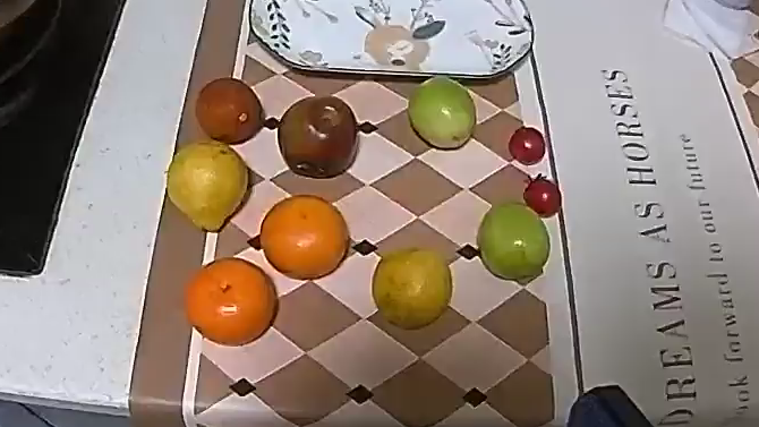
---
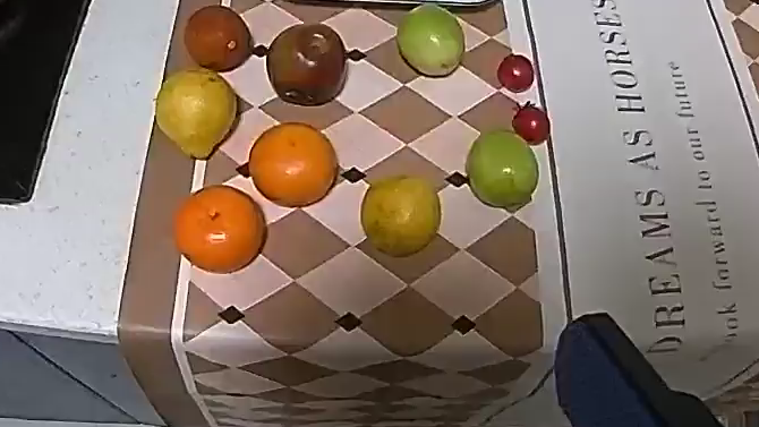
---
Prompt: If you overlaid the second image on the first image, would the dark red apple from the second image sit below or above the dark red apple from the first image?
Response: above

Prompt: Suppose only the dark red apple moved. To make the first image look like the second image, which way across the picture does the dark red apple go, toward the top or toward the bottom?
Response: toward the top

